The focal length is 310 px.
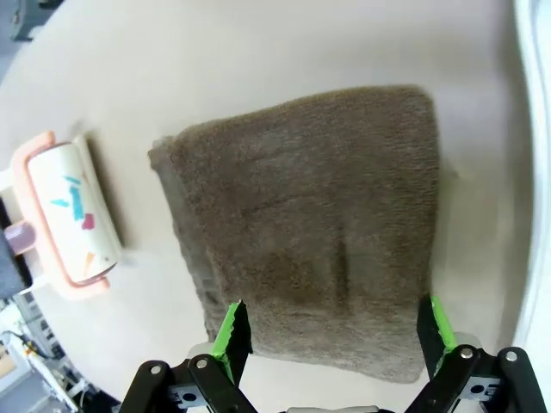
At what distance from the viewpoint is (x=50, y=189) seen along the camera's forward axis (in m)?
0.19

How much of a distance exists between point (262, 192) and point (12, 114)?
1.254ft

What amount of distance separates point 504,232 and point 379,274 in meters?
0.07

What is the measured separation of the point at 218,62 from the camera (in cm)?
15.4

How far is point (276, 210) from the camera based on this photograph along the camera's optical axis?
0.532ft

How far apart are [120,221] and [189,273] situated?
84mm

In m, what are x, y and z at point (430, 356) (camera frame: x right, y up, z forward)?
(0.057, -0.050, 0.095)

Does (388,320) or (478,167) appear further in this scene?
(388,320)

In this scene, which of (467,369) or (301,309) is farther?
(301,309)

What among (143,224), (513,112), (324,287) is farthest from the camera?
(143,224)

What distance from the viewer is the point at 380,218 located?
0.455 feet

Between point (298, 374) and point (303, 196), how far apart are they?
0.475ft

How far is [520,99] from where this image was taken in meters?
0.10

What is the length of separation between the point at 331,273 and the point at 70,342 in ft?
1.91

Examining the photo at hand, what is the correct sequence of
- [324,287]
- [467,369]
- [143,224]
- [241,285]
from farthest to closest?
[143,224] > [241,285] > [324,287] > [467,369]

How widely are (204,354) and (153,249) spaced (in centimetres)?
16.1

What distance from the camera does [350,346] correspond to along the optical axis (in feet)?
0.57

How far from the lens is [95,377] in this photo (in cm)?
50.0

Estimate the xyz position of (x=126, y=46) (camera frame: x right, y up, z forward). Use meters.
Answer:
(-0.098, 0.116, 0.177)

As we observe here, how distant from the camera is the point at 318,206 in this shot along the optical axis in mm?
151

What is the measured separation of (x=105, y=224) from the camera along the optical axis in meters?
0.23

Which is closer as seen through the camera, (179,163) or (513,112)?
(513,112)

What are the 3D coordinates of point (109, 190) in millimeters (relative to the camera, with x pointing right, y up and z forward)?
(-133, 21, 237)
